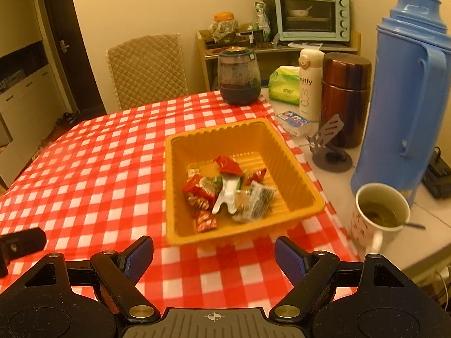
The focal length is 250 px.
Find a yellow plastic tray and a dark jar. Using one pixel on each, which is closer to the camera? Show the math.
Yellow plastic tray: pixel (294, 164), depth ≈ 37.8 cm
Dark jar: pixel (239, 76), depth ≈ 65.0 cm
Comparison: 37.8 < 65.0
Closer: yellow plastic tray
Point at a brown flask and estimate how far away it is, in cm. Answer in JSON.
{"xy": [346, 97], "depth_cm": 43.2}
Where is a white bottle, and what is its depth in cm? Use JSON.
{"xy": [309, 84], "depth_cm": 53.8}
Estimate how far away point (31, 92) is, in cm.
214.5
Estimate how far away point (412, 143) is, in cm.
23.3
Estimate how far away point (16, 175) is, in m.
1.901
